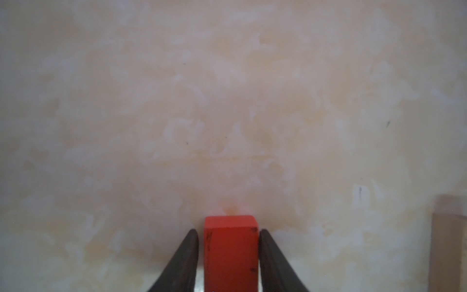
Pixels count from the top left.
### How far does the orange painted rectangular block near <231, 232> sit from the gripper fingertips? A rough figure will do.
1cm

